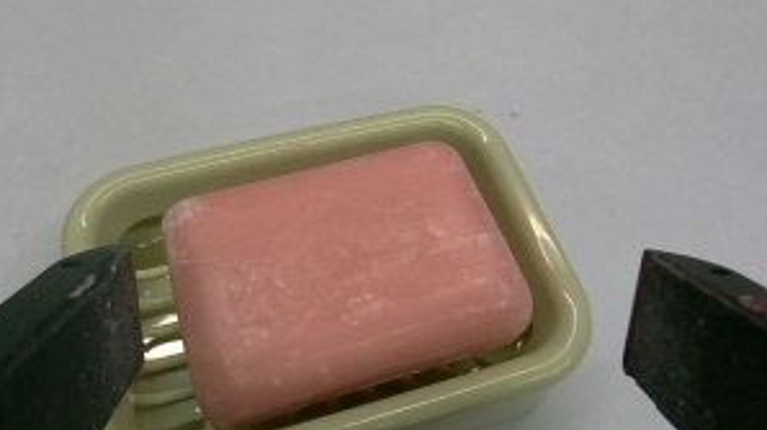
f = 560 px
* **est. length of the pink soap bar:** 7.4 cm
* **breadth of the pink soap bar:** 5.1 cm
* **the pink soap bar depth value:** 12.2 cm
